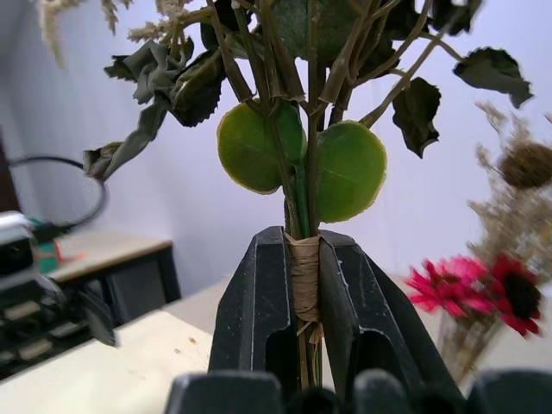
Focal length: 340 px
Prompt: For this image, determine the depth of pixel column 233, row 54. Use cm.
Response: 9.7cm

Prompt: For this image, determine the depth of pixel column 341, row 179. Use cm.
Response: 9.5cm

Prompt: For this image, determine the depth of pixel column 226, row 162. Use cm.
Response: 9.6cm

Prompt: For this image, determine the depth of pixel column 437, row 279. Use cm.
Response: 23.7cm

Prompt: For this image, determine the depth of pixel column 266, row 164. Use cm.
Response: 9.4cm

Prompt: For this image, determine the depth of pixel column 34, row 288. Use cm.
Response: 25.5cm

